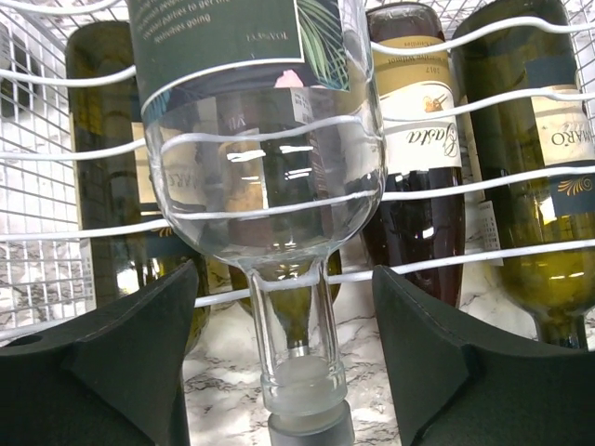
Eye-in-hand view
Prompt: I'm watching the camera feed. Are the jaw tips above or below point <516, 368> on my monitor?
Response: Above.

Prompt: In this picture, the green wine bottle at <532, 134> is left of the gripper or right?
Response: Right.

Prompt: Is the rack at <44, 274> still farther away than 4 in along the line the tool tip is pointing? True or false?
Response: False.

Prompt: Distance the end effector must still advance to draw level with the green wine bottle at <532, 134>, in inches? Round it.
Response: 4 in.

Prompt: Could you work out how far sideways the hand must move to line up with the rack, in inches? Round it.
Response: Left 8 in.

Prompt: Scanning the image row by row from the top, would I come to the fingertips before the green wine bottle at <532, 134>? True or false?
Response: False.

